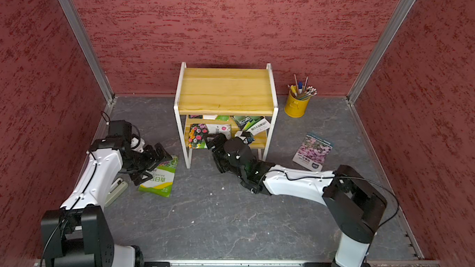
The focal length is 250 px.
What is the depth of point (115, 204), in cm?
89.5
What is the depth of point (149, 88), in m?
1.239
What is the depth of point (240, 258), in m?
0.790
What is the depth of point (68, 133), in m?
0.941
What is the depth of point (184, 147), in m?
0.864
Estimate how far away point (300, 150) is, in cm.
103.9
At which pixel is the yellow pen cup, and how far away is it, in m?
(297, 104), 1.088 m
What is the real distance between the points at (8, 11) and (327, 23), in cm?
102.4
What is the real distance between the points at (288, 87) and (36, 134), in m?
0.929
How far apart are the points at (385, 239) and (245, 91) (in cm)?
67.1
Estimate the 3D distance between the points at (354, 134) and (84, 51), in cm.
119.4
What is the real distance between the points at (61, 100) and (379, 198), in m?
0.986
